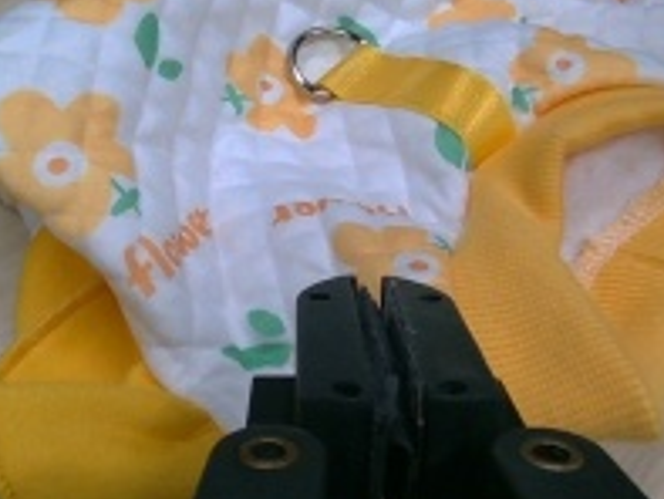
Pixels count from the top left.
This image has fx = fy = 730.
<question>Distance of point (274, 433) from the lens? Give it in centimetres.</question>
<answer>roughly 7.4 centimetres</answer>
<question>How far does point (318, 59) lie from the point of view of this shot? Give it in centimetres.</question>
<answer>roughly 19.1 centimetres</answer>
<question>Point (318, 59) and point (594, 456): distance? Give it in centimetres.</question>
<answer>roughly 14.2 centimetres</answer>
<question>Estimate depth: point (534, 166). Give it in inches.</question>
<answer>roughly 6.2 inches</answer>
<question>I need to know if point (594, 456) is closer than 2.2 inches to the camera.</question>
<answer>no</answer>
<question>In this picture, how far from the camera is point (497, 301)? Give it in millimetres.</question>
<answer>roughly 124 millimetres</answer>
